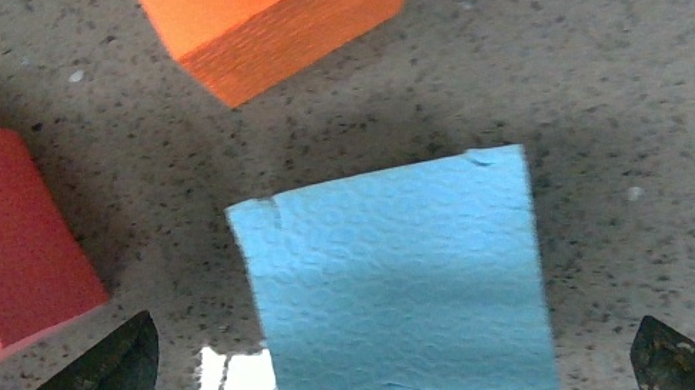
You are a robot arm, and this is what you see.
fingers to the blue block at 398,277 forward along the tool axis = 0.014 meters.
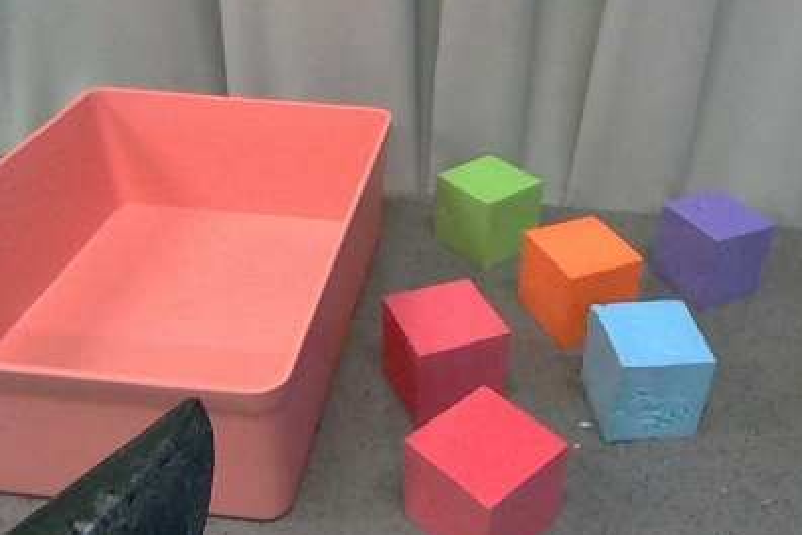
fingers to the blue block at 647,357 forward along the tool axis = 0.301 meters.
